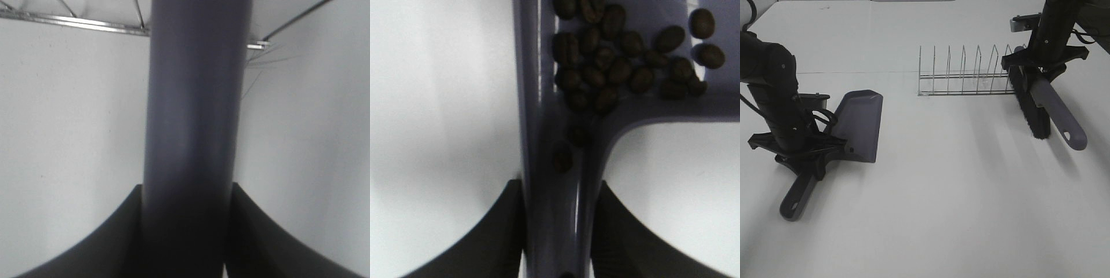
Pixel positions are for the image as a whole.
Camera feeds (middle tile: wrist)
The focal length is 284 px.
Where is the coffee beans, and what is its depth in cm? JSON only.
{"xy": [625, 52], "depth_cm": 11.7}
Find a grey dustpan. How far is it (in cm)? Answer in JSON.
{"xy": [549, 116], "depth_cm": 12.6}
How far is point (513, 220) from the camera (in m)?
0.088
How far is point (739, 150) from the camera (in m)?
0.131
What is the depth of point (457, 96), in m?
0.119
